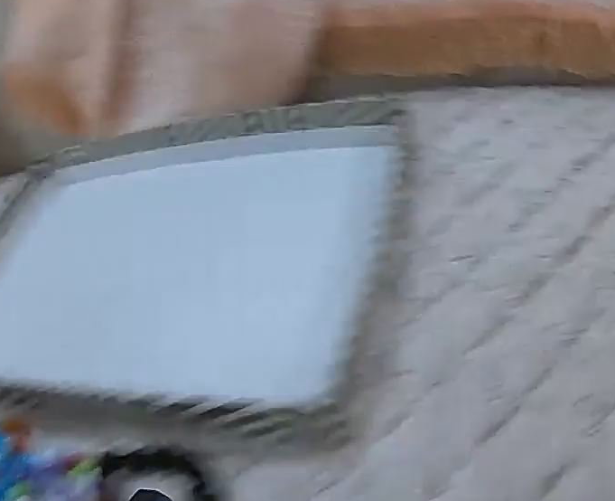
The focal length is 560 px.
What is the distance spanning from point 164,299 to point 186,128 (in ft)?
0.693

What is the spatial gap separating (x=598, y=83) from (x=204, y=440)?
429mm

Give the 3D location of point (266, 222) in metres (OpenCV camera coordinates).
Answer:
(-0.028, -0.019, 0.386)

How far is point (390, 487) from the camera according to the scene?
22.4cm

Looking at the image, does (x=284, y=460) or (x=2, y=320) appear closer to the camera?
(x=284, y=460)

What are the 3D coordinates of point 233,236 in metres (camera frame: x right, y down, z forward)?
(-0.051, -0.010, 0.385)

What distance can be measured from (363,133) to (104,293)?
0.761ft

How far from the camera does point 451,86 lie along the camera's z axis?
18.50 inches

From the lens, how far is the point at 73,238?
452mm

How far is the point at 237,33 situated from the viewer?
0.525 m

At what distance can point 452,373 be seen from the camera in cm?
25.9

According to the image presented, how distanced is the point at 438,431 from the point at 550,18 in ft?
1.268

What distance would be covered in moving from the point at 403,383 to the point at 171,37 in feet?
1.444

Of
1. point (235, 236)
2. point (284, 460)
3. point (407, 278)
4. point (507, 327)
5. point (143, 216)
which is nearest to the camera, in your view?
point (284, 460)

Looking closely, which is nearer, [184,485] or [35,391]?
[184,485]

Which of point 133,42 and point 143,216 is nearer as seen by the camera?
point 143,216

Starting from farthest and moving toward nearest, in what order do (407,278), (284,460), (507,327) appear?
1. (407,278)
2. (507,327)
3. (284,460)

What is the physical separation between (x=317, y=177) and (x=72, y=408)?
0.760 ft

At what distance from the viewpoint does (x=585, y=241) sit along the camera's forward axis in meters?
0.299

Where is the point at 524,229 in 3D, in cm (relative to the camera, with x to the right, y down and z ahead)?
(13.0, -1.5, 32.0)

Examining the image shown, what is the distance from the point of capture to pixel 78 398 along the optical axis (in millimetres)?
311

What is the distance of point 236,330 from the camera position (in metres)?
0.320

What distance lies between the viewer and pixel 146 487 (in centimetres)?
25.5
